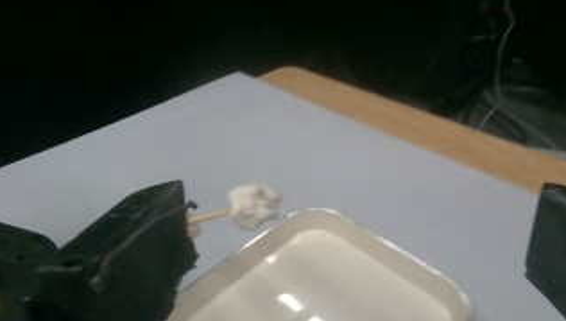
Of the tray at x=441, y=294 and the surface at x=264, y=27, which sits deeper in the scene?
The surface at x=264, y=27
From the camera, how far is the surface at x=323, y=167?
0.380 metres
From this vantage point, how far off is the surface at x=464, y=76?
1.551 metres
